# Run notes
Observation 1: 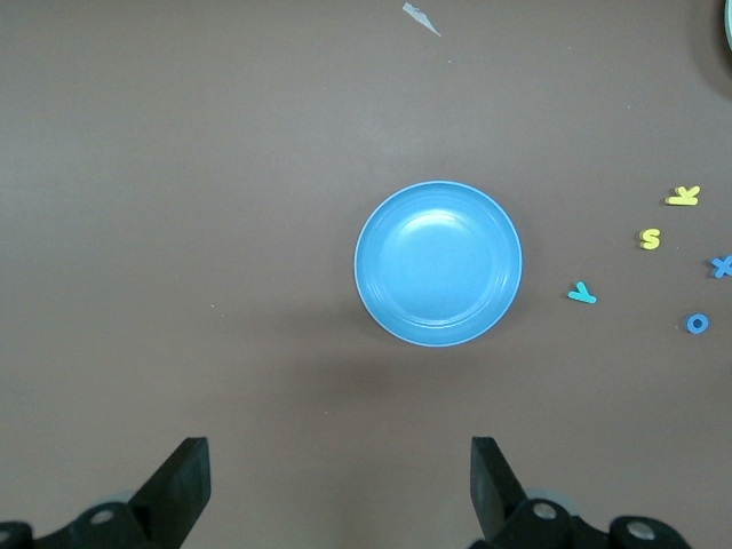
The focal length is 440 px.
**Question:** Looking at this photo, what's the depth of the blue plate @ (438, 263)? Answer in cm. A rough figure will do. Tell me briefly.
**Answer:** The scene depth at the blue plate @ (438, 263) is 54 cm.

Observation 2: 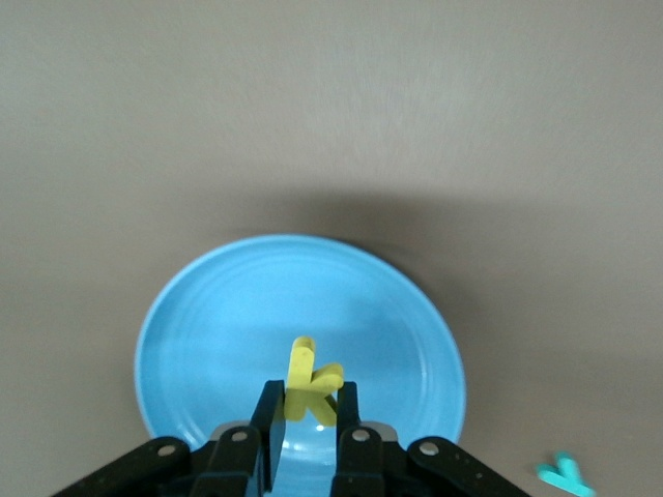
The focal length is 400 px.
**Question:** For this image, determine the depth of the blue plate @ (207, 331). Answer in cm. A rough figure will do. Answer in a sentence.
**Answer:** The blue plate @ (207, 331) lies at roughly 26 cm from the camera.

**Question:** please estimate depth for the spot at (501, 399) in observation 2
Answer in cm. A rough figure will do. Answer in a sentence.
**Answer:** The picture puts the spot at (501, 399) in observation 2 at a depth of 26 cm.

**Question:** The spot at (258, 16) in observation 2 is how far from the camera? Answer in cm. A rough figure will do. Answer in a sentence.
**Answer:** The picture puts the spot at (258, 16) in observation 2 at a depth of 22 cm.

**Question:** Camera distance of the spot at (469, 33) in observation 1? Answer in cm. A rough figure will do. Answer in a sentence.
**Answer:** From where the picture was taken, the spot at (469, 33) in observation 1 is about 51 cm away.

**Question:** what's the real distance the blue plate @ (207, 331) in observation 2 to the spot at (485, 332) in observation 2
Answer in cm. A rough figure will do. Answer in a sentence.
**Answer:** The distance from the blue plate @ (207, 331) in observation 2 to the spot at (485, 332) in observation 2 is 17 cm.

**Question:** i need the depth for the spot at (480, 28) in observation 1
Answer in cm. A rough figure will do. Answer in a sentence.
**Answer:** Relative to the camera, the spot at (480, 28) in observation 1 sits at a depth of 50 cm.

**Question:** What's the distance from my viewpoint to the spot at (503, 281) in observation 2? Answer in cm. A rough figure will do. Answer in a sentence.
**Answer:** The camera is separated from the spot at (503, 281) in observation 2 by 24 cm.

